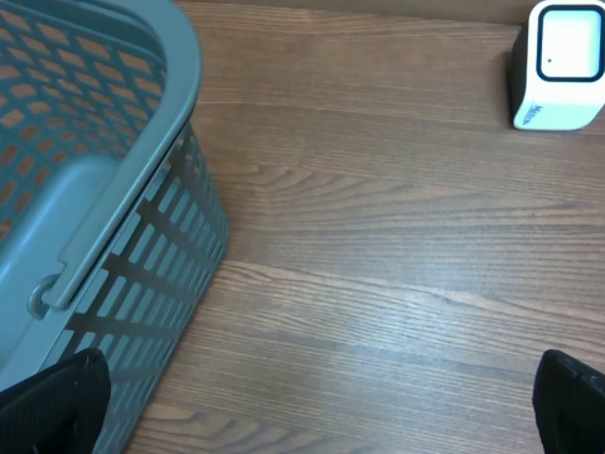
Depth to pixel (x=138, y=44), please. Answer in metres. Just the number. 0.257
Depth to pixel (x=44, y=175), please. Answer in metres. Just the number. 0.477
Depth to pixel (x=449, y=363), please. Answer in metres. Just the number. 0.417
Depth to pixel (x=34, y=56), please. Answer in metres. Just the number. 0.340
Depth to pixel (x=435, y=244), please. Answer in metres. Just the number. 0.459
